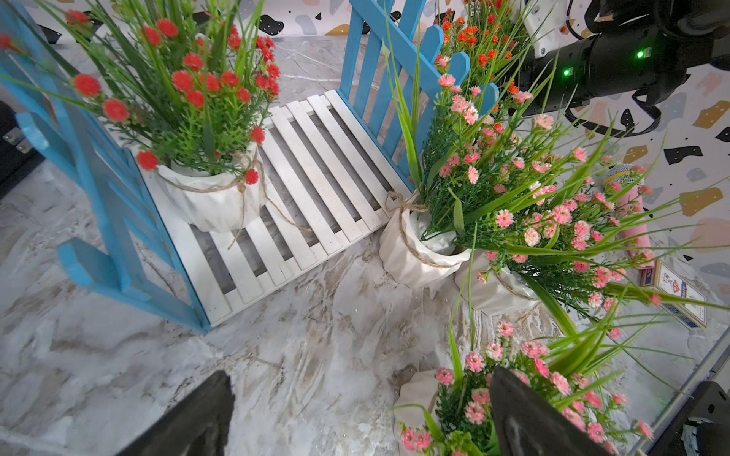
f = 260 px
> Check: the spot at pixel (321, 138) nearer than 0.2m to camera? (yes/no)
No.
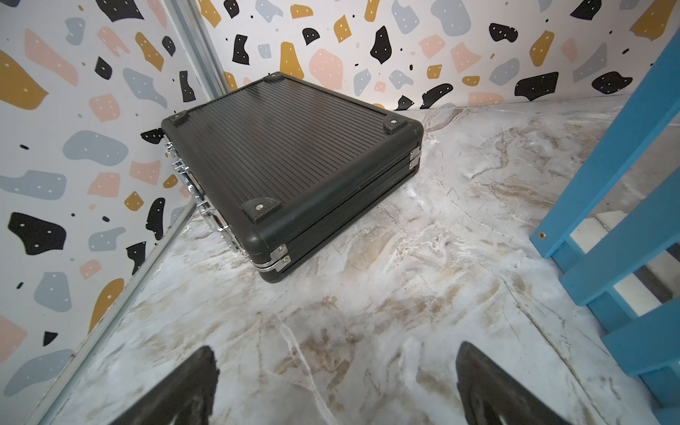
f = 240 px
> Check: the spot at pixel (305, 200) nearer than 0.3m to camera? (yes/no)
Yes.
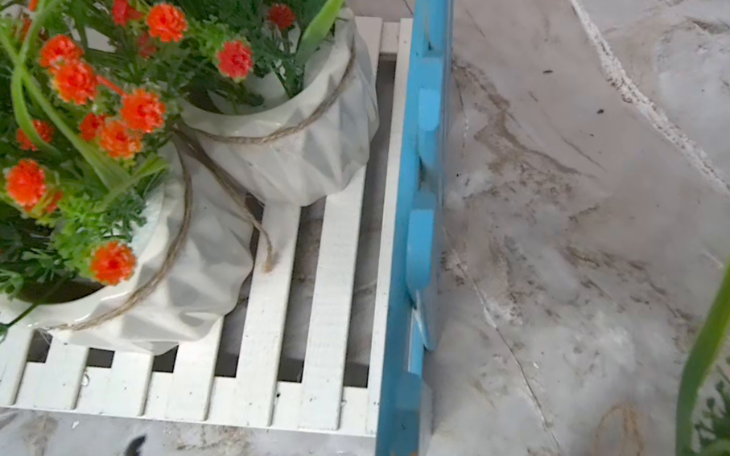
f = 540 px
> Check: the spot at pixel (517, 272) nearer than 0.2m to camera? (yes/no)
No.
